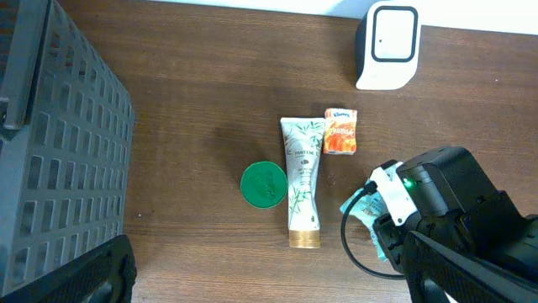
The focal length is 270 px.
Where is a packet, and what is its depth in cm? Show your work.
Location: (340, 118)
Edges: (339, 154), (341, 109)
Span in pixels = sqrt((341 - 339)^2 + (154 - 109)^2) = 45 px
Actual span: about 7.7 cm
Depth = focal length * actual span / span in pixels = 270 * 7.7 / 45 = 46.2 cm
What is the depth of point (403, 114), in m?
0.498
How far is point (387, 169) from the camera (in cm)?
36.4
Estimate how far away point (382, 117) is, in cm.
49.4
